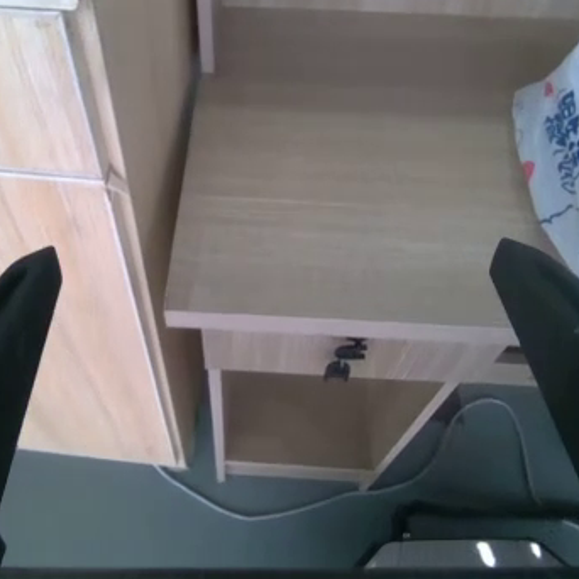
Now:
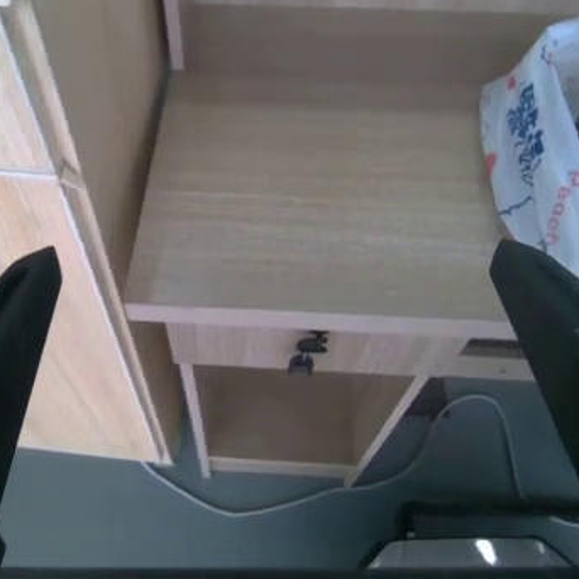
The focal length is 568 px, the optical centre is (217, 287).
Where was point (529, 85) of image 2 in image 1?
[569, 92]
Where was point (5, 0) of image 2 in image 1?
[72, 4]
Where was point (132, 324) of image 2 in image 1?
[165, 329]
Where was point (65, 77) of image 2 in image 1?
[116, 81]
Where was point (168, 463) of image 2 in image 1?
[182, 466]
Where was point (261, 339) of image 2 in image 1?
[297, 345]
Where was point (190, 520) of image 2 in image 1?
[205, 525]
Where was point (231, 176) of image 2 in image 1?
[266, 181]
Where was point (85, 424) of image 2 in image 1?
[104, 428]
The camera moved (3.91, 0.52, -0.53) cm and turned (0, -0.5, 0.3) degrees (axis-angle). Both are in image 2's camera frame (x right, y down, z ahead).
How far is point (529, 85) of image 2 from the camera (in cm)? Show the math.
In image 1: (569, 92)
Lens distortion: small
With the camera's turn undone = (569, 92) rotated by (0, 0.5, -0.3) degrees = (575, 89)
Shift in x = 575 − 529 = 46 px
Pixels from centre = 575 − 217 = 358 px
Depth = (focal length × move right − pixels from centre × move ahead) ÷ shift = (568 × 3.91 − 358 × (-0.53)) ÷ 46 = (2220.88 − (-189.74)) ÷ 46 = 2410.62 ÷ 46 = 52.4 cm
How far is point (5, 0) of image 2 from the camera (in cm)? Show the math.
In image 1: (72, 4)
Lens distortion: small
With the camera's turn undone = (72, 4) rotated by (0, 0.5, -0.3) degrees = (76, 5)
Shift in x = 76 − 5 = 71 px
Pixels from centre = 76 − 217 = -141 px
Depth = (focal length × move right − pixels from centre × move ahead) ÷ shift = (568 × 3.91 − (-141) × (-0.53)) ÷ 71 = (2220.88 − 74.73) ÷ 71 = 2146.15 ÷ 71 = 30.2 cm
